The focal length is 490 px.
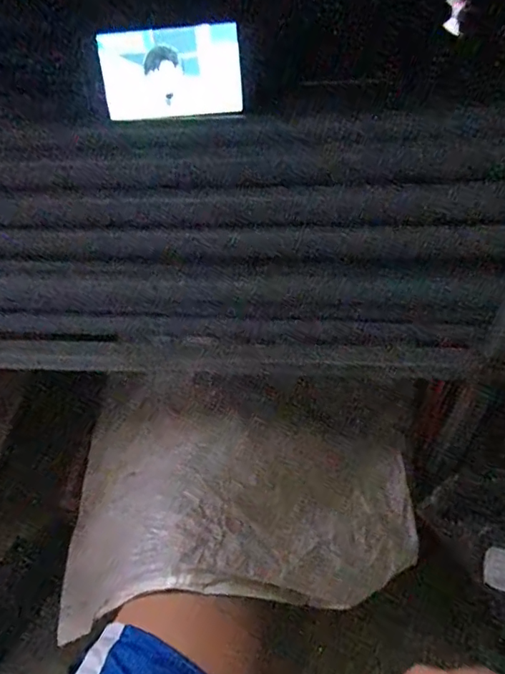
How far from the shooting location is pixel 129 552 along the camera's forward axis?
21.53 inches

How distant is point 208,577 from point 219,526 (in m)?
0.056

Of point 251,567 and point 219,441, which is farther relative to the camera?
point 219,441

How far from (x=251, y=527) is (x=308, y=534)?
65 mm

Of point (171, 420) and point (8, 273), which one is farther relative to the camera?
point (171, 420)

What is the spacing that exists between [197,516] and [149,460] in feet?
0.390

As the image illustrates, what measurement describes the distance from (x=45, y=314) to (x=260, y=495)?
1.051ft

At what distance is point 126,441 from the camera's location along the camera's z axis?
0.698 metres

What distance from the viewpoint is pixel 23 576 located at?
2.372 ft

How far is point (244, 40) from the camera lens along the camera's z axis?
440mm

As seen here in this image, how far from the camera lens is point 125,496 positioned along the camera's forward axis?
614 millimetres

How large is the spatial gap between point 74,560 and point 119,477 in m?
0.119

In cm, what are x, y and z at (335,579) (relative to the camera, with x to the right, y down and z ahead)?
(8.7, 25.5, 51.4)

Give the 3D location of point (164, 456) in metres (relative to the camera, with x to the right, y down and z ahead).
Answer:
(-0.110, 0.150, 0.612)

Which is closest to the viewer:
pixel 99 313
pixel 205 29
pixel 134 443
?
pixel 205 29

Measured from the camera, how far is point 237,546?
516 mm

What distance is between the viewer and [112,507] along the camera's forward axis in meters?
0.629

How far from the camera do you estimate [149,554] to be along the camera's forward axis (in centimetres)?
52.1

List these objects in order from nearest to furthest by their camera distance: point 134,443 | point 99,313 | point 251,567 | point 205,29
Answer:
1. point 205,29
2. point 251,567
3. point 99,313
4. point 134,443

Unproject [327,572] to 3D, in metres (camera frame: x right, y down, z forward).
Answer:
(0.079, 0.249, 0.517)

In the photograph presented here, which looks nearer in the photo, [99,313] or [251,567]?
[251,567]

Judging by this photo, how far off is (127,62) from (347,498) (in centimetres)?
53.0

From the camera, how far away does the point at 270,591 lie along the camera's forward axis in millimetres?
492
